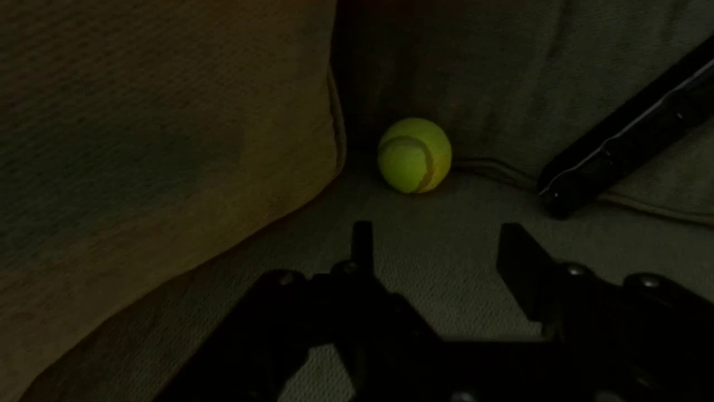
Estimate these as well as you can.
### Width across the tennis ball near x=415, y=155, please. (Unit: centimetres)
6.0

### distance camera the tennis ball near x=415, y=155
(Unit: centimetres)
32.9

### What's the range from the camera to the dark bar near x=625, y=134? (Unit: centimetres)
31.4

### Taking depth into account, what's the distance between the dark bar near x=625, y=134 and the back cushion near x=184, y=140? (Unit: centimetres)
31.2

